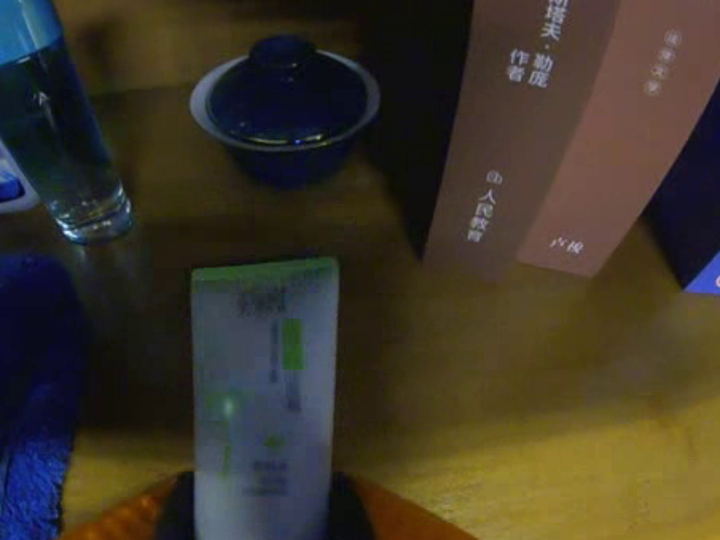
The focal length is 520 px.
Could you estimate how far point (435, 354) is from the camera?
180 mm

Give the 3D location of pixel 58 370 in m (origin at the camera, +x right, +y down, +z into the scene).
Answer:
(-0.099, 0.039, 0.149)

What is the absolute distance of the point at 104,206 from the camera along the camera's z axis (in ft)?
0.626

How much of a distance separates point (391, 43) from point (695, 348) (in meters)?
0.226

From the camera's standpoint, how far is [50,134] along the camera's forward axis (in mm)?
151

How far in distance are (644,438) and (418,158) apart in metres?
0.167

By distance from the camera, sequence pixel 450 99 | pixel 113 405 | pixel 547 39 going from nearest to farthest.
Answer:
pixel 547 39 < pixel 450 99 < pixel 113 405

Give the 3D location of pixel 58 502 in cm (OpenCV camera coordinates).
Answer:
(-9.4, 8.8, 13.2)

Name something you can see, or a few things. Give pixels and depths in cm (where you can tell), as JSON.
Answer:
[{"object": "white tube", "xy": [263, 430]}, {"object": "countertop", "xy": [590, 446], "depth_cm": 16.0}]

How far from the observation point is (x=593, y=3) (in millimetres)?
97

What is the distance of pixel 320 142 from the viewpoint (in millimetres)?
180

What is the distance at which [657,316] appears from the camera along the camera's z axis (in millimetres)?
193

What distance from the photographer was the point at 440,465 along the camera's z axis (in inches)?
6.11

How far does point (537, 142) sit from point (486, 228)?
0.045 meters

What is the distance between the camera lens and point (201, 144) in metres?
0.241

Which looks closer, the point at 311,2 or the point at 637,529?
the point at 637,529

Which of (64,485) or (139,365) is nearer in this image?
(64,485)

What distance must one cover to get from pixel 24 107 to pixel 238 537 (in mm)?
163
